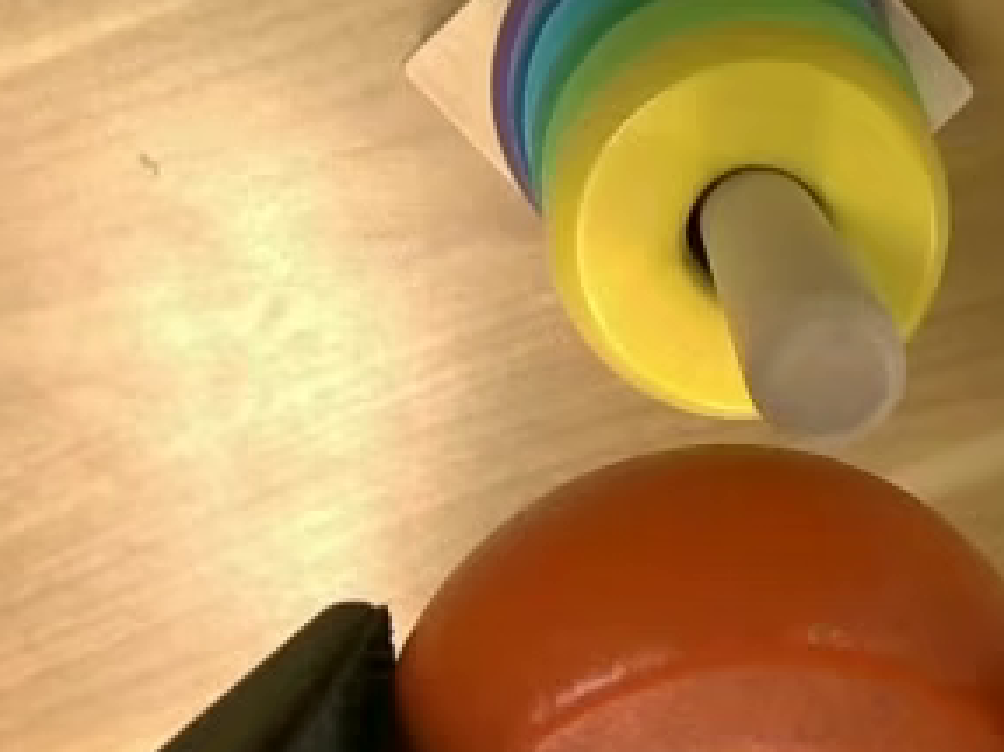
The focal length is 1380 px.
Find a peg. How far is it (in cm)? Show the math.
Location: (799, 316)
Edges: (734, 332), (865, 273)
Span in the image = √((865 − 734)² + (332 − 273)²) = 144 px
Actual span ≈ 1.3 cm
Depth = focal length × actual span / span in the image = 1380 × 1.3 / 144 = 12.5 cm
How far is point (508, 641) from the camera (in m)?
0.077
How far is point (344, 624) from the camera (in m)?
0.084
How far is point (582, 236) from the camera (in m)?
0.159
